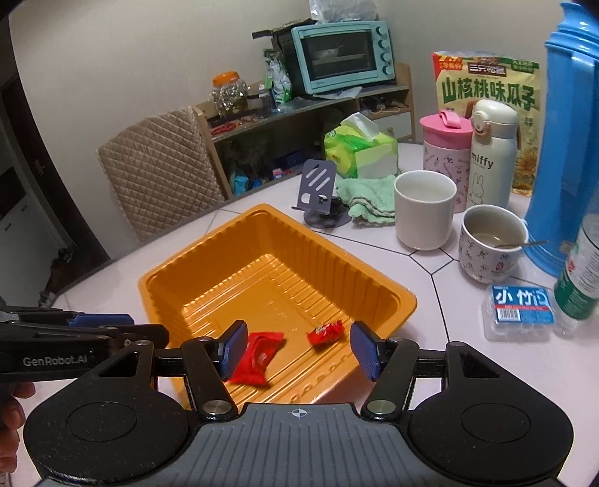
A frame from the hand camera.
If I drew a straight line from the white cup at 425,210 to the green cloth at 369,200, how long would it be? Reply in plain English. A straight line from the white cup at 425,210 to the green cloth at 369,200 would be 4.6 inches long.
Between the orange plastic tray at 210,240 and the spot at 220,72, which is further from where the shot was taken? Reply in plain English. Seen from the camera, of the spot at 220,72 and the orange plastic tray at 210,240 the further one is the spot at 220,72.
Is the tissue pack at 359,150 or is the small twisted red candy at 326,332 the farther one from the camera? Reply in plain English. Checking the tissue pack at 359,150 against the small twisted red candy at 326,332, the farther from the camera turns out to be the tissue pack.
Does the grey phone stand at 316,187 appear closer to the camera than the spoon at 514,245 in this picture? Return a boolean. False
